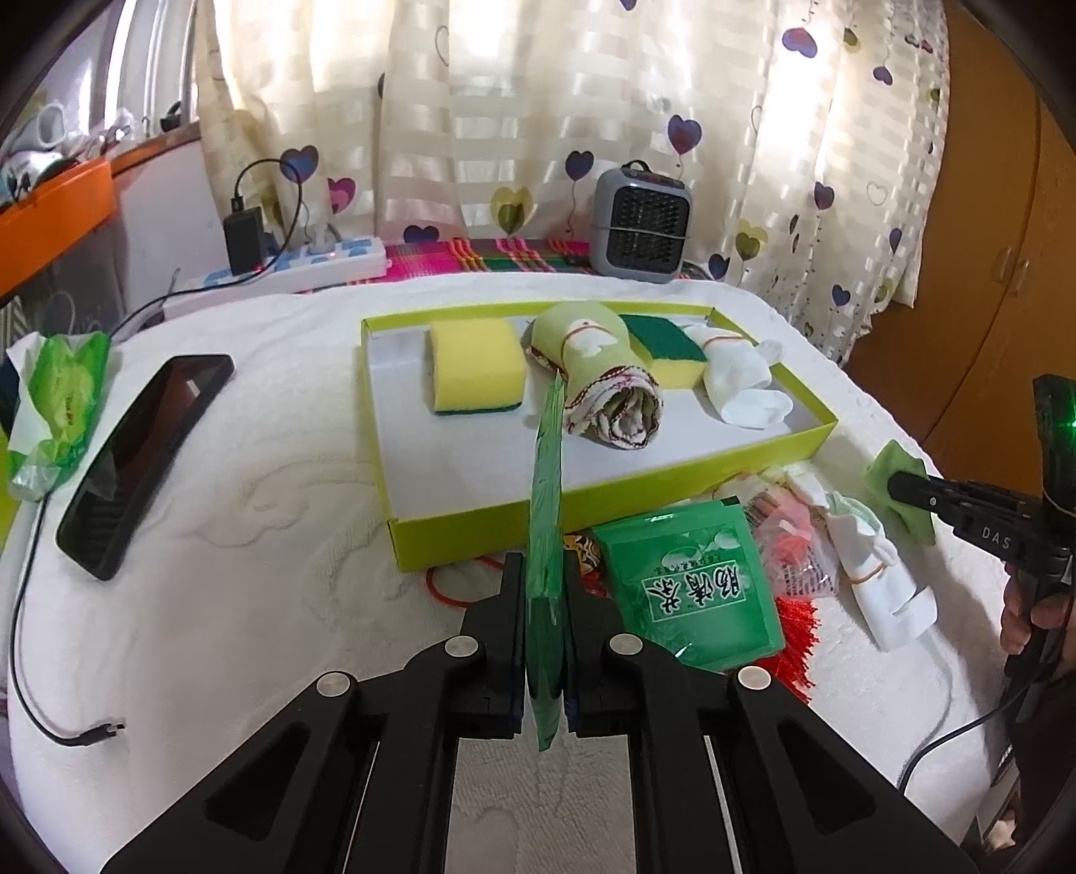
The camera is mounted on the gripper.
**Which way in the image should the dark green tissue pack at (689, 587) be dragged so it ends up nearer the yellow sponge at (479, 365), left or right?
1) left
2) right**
1)

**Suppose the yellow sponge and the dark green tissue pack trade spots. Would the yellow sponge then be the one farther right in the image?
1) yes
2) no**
1)

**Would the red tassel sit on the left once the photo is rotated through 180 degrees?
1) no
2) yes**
2)

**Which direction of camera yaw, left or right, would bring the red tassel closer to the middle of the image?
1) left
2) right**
2)

